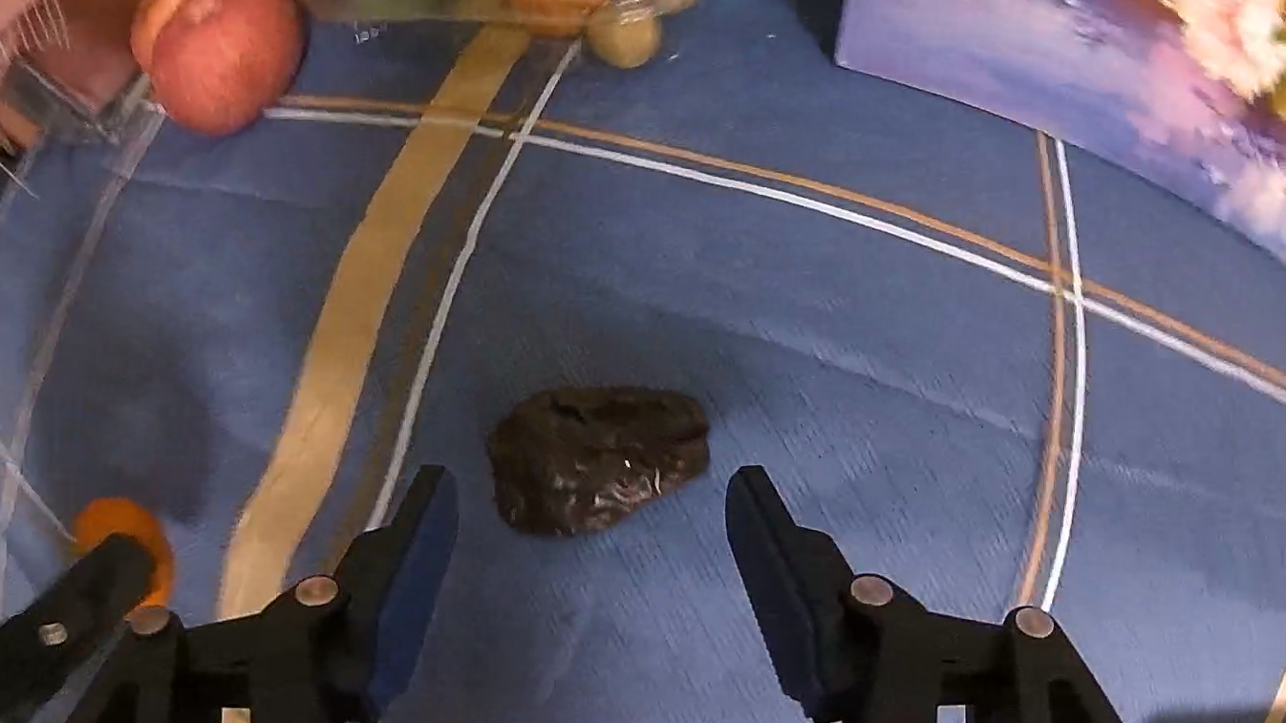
The dark wrinkled fruit located at (576, 457) measures 0.034 m across.
End to end, the dark wrinkled fruit located at (576, 457) spans about 0.052 m.
From the viewpoint of this photo, the red apple located at (231, 48) is 0.191 m away.
